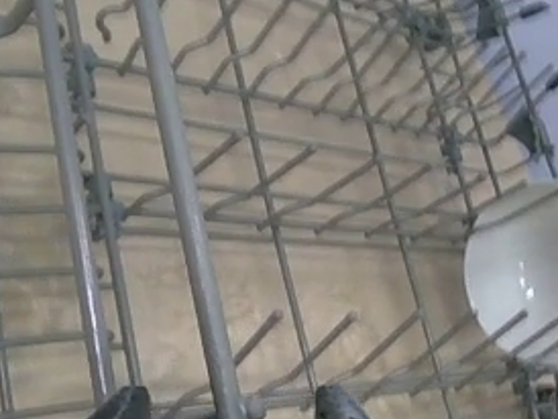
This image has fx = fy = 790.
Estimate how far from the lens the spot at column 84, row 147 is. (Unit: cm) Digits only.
42.6
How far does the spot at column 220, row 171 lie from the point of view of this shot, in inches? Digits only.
19.1
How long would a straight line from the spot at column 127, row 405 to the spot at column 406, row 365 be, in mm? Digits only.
410
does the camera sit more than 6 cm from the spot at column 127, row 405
yep
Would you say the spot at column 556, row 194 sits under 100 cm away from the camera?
yep
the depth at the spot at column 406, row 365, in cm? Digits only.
51.6
